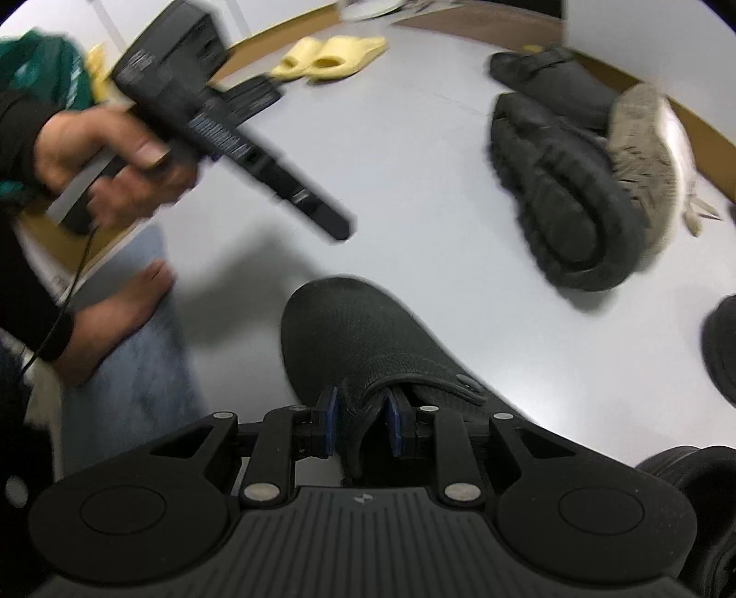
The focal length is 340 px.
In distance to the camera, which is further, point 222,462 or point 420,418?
point 420,418

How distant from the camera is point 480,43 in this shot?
685mm

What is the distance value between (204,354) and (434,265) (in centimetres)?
26.3

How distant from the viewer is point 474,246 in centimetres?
35.1

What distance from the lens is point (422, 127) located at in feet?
1.573

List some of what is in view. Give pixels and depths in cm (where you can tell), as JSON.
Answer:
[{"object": "grey floor", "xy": [414, 193], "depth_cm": 40.4}, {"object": "dark clog", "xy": [363, 340]}, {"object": "blue mat", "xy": [134, 382], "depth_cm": 33.8}]

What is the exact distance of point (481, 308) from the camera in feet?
1.030

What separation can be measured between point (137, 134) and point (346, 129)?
0.430m

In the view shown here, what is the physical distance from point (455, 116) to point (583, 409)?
47.4 cm

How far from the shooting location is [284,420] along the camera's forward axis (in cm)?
9.1

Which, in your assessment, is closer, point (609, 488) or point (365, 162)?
point (609, 488)

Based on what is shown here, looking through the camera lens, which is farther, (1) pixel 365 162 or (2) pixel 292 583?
(1) pixel 365 162

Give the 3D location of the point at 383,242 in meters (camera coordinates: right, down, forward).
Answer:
(0.020, -0.076, 0.373)

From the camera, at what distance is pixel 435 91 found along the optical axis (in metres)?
0.543

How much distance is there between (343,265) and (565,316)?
0.236m

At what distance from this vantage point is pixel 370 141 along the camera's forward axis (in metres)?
0.478

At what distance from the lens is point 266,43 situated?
0.886m

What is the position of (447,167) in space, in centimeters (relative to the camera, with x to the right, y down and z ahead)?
(10.9, -19.2, 42.2)
